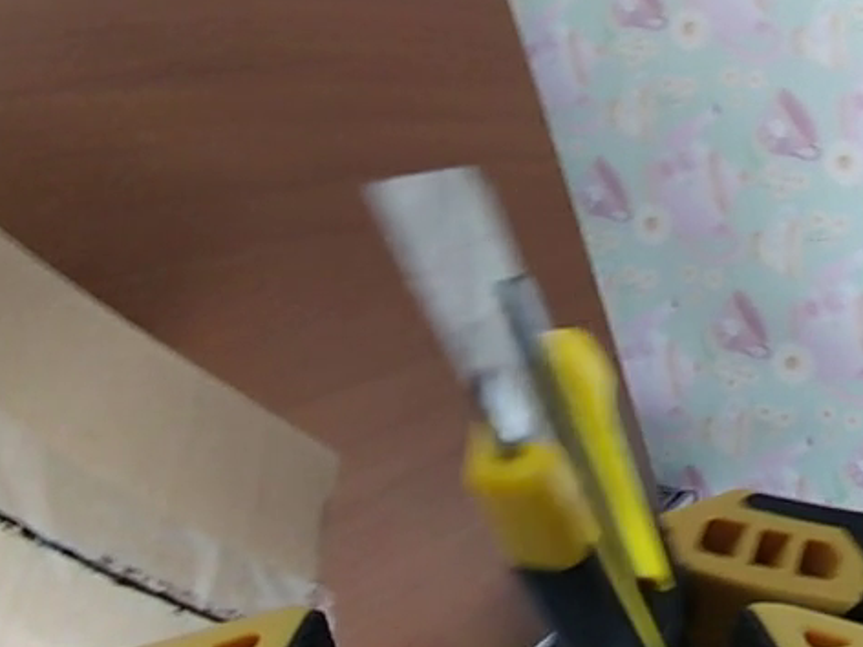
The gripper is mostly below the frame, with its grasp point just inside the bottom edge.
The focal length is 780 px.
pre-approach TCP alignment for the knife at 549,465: Left by 0.0 in, then up by 0.6 in
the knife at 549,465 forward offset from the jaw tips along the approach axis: 0.7 in
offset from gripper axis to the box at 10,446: Left by 5.3 in, then down by 1.1 in
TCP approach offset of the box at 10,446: 2.2 in
